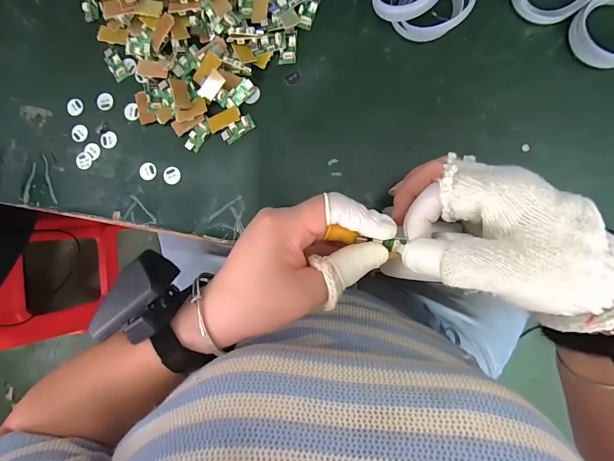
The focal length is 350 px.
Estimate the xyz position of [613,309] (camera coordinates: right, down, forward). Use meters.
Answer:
(0.166, 0.043, 0.206)

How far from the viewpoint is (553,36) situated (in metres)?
0.317

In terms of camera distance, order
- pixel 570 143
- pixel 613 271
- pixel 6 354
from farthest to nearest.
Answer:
pixel 6 354 → pixel 570 143 → pixel 613 271

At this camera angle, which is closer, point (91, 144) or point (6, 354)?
point (91, 144)

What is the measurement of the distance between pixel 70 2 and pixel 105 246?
2.506 ft

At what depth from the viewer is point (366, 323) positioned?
0.315 meters

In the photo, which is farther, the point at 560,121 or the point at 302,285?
the point at 560,121

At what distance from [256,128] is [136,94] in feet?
0.422

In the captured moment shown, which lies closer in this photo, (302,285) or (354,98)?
(302,285)

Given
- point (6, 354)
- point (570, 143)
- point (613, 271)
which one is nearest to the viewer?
point (613, 271)

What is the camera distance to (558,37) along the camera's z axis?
0.316 metres

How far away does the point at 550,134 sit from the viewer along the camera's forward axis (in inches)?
12.32

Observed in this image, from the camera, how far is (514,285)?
0.199 meters

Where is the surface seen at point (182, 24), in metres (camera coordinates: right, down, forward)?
(-0.118, -0.195, 0.317)

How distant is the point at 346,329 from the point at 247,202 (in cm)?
14.3

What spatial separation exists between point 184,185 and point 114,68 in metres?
0.141

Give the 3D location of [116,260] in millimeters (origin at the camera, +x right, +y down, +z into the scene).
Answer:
(-590, 92, 1017)

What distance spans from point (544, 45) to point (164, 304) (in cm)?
37.4

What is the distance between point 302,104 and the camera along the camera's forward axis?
12.37 inches

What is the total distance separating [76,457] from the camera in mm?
220

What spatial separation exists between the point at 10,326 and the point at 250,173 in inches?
27.98

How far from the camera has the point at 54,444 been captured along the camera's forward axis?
0.738 ft

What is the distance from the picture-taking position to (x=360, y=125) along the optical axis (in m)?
0.319
